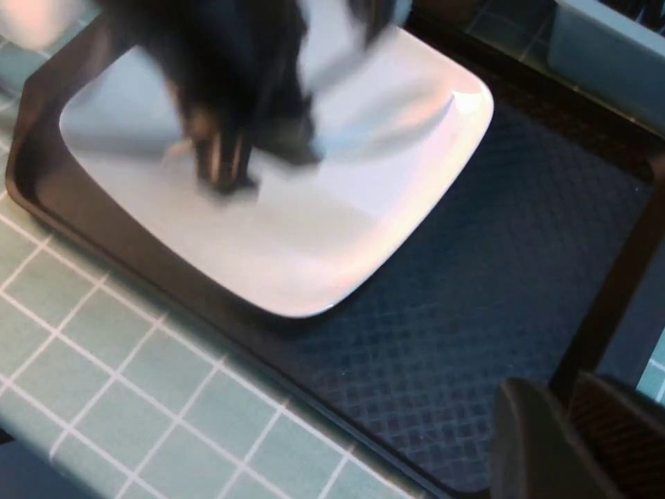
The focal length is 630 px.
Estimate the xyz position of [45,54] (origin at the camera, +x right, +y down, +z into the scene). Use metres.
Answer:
(-0.216, -0.147, 0.477)

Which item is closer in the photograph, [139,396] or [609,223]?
[139,396]

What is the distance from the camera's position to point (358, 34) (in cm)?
47.9

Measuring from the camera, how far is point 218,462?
0.365 meters

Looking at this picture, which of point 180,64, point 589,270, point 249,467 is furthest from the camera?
point 589,270

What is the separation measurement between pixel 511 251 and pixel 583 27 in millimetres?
155

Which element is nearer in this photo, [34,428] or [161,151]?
[34,428]

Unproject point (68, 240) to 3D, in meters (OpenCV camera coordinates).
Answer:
(-0.173, -0.006, 0.412)

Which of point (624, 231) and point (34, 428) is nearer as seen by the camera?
point (34, 428)

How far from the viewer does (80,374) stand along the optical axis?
38.1 cm

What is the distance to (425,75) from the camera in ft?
1.513

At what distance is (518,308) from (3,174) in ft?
1.177

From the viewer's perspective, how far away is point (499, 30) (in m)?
0.511

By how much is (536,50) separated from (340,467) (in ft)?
1.159

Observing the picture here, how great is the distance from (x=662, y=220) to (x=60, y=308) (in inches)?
15.53

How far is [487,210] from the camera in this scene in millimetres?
439

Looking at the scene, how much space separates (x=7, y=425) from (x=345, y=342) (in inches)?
8.13

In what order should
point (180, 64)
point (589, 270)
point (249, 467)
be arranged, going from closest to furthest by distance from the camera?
point (180, 64)
point (249, 467)
point (589, 270)

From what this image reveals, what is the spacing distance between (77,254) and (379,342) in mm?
206

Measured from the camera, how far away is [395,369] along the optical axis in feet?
1.279

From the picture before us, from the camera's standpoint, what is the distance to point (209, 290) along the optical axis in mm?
405

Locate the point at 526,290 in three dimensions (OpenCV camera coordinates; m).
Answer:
(0.128, 0.027, 0.415)

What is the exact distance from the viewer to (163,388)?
381 mm
